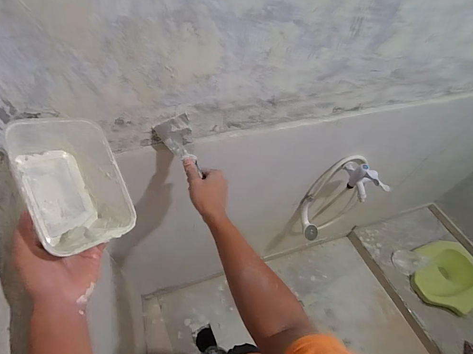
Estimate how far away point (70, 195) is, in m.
0.342
